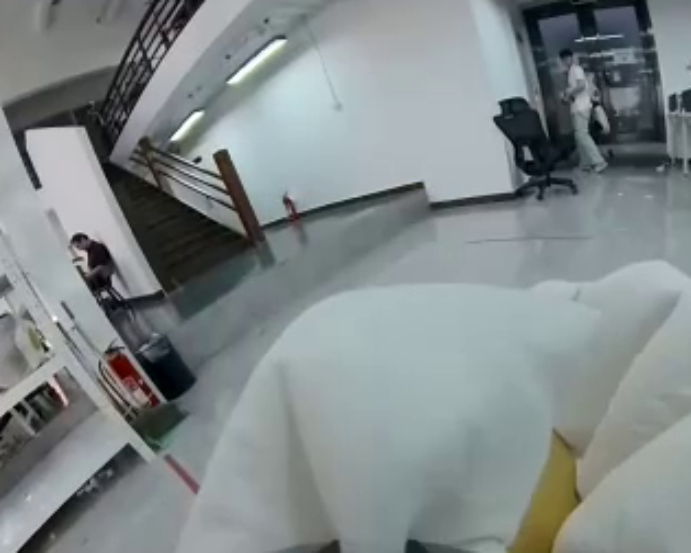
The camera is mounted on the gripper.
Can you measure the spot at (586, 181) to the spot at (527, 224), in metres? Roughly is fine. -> around 1.8 meters
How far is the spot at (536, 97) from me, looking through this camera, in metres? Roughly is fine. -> around 4.4 meters
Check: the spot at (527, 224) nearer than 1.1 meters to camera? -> nope
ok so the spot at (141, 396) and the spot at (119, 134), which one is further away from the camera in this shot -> the spot at (119, 134)
